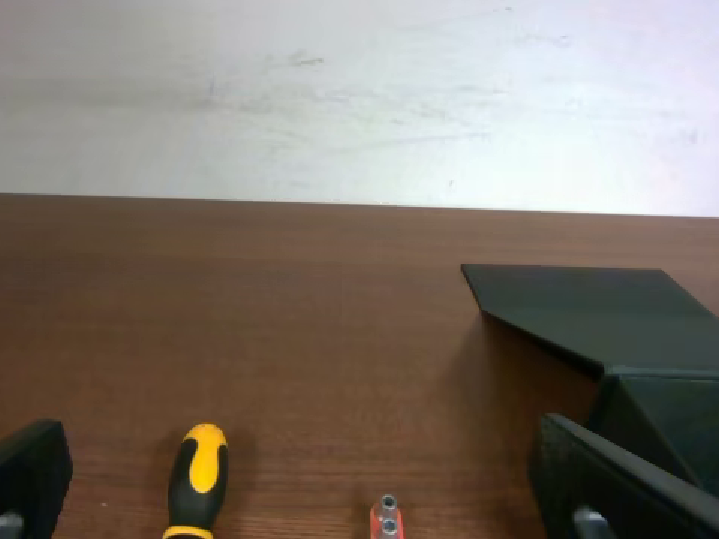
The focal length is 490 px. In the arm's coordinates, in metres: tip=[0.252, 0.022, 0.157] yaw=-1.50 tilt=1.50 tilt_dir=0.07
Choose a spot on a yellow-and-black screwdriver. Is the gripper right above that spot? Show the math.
Yellow-and-black screwdriver: at (199, 472)
Spot straight below the gripper: below the image
Error right in the image ≈ -0.050 m
Error up in the image ≈ 0.096 m
Image right, in the arm's axes = (cos(yaw), sin(yaw)) = (cos(-1.50), sin(-1.50)) = (0.071, -0.997)
Image up, in the arm's axes = (-sin(yaw), cos(yaw)) = (0.997, 0.071)
Move = error right × image right + error up × image up = -0.050 × (0.071, -0.997) + 0.096 × (0.997, 0.071) = (0.092, 0.057) m
Goal = tip + move = (0.252, 0.022) + (0.092, 0.057) = (0.344, 0.079) m
Length of the move = √(0.092² + 0.057²) = 0.108 m
Lined up (within 0.02 m)? 0.108 ≥ 0.02, so no
